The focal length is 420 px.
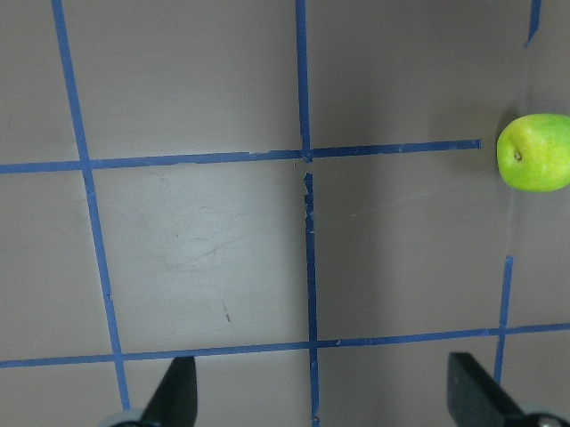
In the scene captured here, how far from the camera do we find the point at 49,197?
0.46 meters

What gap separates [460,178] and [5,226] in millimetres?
521

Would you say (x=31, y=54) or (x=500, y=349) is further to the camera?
(x=500, y=349)

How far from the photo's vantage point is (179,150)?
45.4 cm

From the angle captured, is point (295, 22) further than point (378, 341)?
No

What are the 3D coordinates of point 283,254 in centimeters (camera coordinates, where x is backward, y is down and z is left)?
(-49.8, 4.9, 1.1)

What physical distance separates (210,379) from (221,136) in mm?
316

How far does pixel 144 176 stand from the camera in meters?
0.46

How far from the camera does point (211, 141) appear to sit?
0.45 m

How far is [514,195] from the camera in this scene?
48.7cm

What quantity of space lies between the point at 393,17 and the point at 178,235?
33.1cm

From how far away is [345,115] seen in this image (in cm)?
45.0

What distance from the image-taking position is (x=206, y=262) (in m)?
0.50

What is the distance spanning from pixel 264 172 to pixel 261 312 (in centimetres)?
17.9

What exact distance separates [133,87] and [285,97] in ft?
0.52

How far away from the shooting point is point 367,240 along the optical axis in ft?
1.63

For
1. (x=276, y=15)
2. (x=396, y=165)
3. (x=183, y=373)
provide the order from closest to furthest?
(x=183, y=373), (x=276, y=15), (x=396, y=165)

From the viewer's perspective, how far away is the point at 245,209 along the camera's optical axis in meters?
0.48

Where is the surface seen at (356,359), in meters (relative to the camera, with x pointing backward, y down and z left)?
(-0.547, 0.192, -0.084)

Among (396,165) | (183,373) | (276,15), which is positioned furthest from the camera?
(396,165)

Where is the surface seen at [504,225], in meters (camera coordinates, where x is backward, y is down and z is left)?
(-0.498, 0.014, -0.254)

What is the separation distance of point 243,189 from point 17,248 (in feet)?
0.89

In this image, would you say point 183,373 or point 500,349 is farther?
point 500,349
